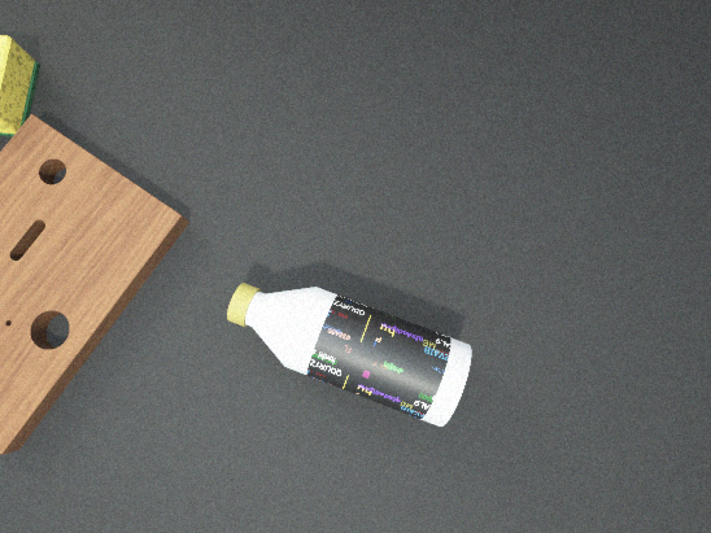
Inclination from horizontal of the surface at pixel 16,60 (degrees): 90
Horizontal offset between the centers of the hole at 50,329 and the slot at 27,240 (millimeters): 74
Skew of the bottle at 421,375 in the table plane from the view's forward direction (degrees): 72
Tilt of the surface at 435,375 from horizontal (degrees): 1
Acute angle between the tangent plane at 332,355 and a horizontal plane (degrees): 22
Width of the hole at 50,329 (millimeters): 30
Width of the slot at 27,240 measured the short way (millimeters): 10
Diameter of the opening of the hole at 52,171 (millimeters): 22
